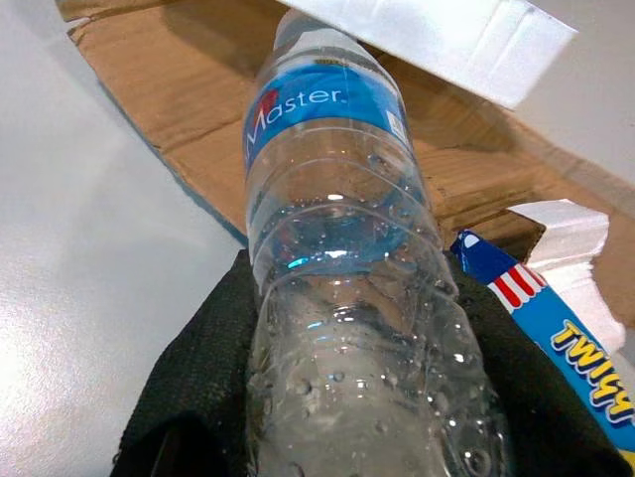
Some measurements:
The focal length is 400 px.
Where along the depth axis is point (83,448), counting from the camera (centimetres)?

9.3 centimetres

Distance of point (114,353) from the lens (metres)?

0.104 metres

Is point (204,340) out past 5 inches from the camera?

No

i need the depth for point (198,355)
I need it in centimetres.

6.3 centimetres

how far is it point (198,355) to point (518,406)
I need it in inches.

2.0 inches

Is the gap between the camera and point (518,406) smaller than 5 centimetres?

No

